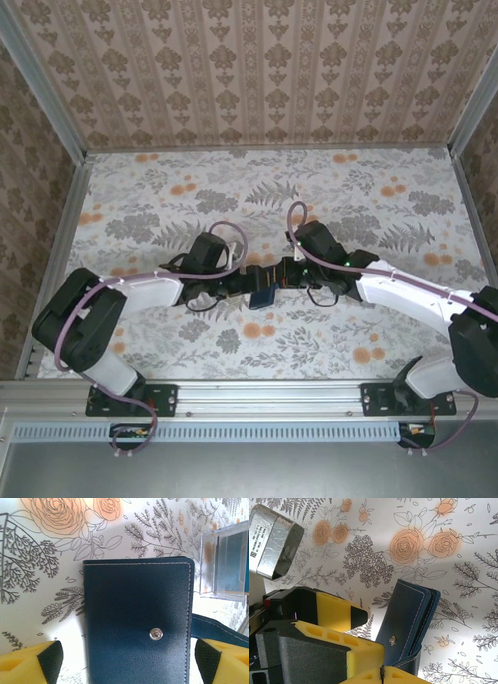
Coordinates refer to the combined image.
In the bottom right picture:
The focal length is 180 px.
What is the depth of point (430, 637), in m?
0.182
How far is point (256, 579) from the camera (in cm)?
14.1
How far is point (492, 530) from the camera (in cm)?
15.7
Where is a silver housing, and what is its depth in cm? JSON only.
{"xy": [277, 546], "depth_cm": 11.7}
